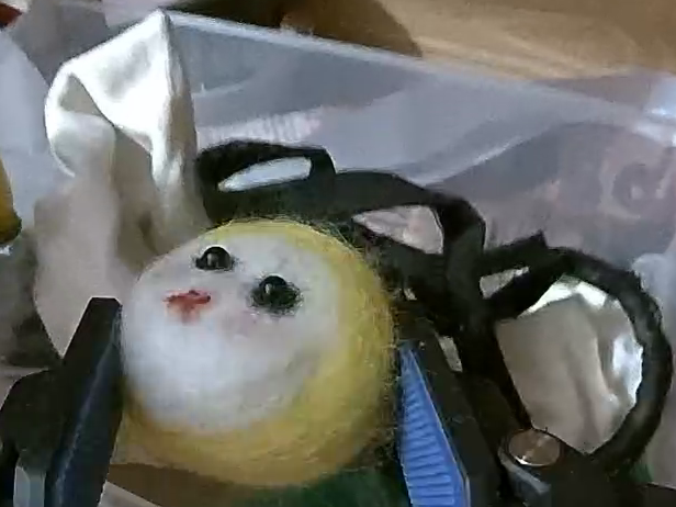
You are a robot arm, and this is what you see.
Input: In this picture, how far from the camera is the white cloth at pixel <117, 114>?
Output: Approx. 16.2 cm.
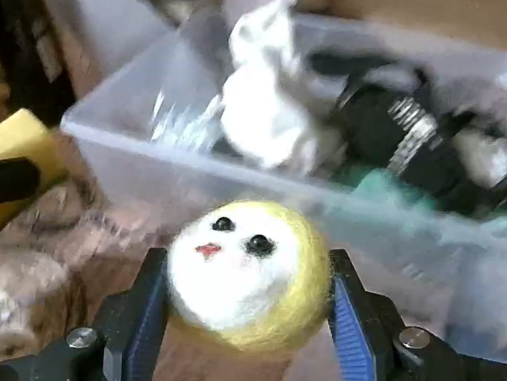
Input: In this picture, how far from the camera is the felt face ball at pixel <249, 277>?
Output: Approx. 9.6 cm.
